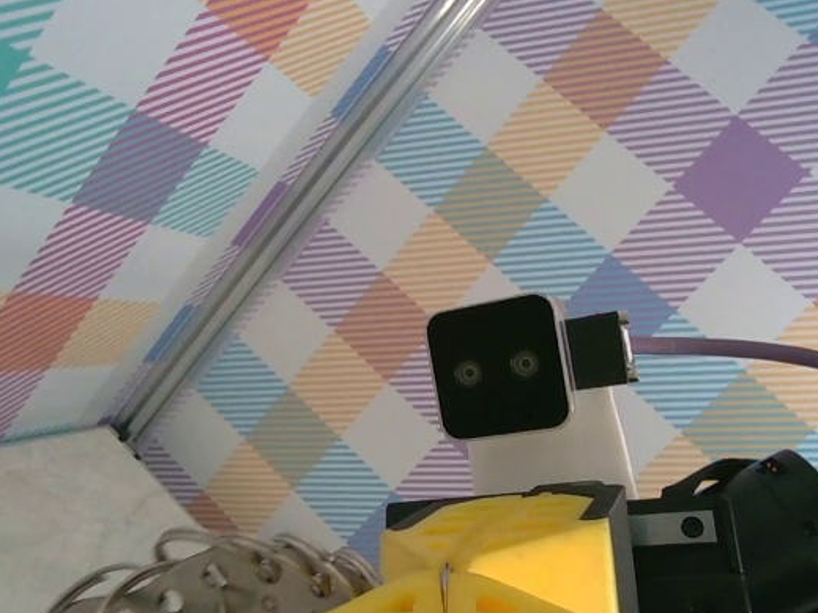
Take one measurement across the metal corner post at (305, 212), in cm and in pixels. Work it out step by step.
Actual span ≈ 4.6 cm
Edge pixels: (285, 196), (318, 222)
Span in pixels = √((318 - 285)² + (222 - 196)²) = 42 px
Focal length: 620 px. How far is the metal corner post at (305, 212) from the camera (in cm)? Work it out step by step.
Distance = focal length · actual span / span in pixels = 620 · 4.6 / 42 = 67.9 cm
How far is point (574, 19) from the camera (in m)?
0.63
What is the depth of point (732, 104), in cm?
59.9
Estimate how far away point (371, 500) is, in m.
0.72
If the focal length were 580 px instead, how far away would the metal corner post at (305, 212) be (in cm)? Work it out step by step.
Distance = focal length · actual span / span in pixels = 580 · 4.6 / 42 = 63.5 cm
